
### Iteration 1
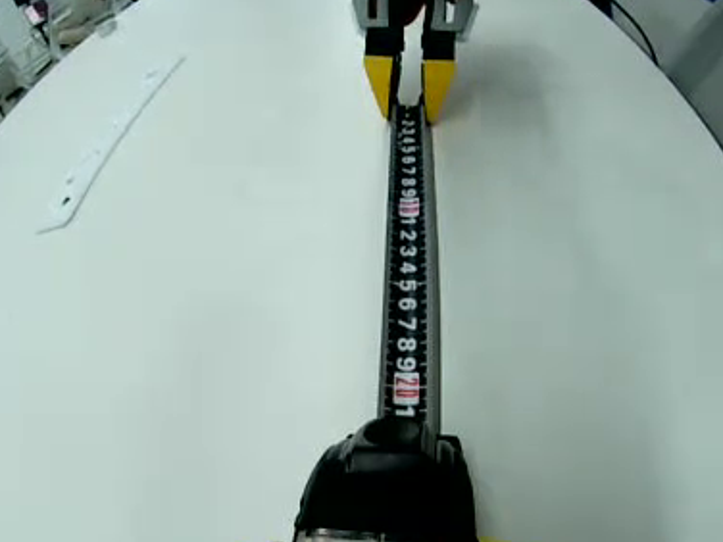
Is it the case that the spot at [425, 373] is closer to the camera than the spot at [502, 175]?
yes
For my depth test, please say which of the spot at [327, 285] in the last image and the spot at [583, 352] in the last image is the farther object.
the spot at [327, 285] in the last image

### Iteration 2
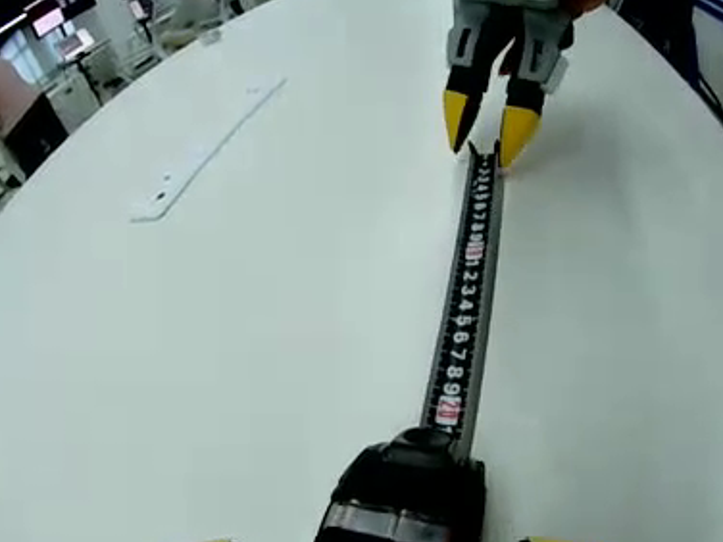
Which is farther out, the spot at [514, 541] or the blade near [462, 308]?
the blade near [462, 308]

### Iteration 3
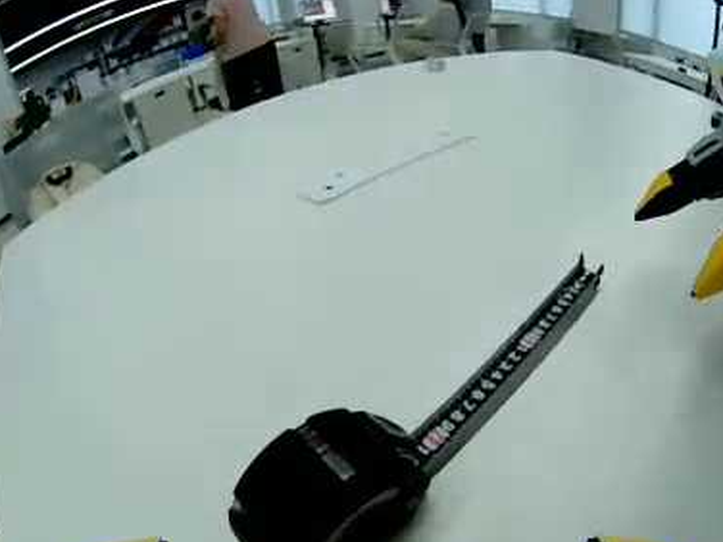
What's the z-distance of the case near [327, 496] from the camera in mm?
roughly 128 millimeters
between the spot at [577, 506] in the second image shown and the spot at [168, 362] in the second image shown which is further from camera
the spot at [168, 362] in the second image shown
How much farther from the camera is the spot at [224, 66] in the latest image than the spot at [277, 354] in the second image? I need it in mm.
2459 millimeters
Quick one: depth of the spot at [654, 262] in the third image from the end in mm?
roughly 197 millimeters
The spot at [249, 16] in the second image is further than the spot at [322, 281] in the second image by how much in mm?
roughly 811 millimeters
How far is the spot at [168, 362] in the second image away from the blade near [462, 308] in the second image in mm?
roughly 185 millimeters
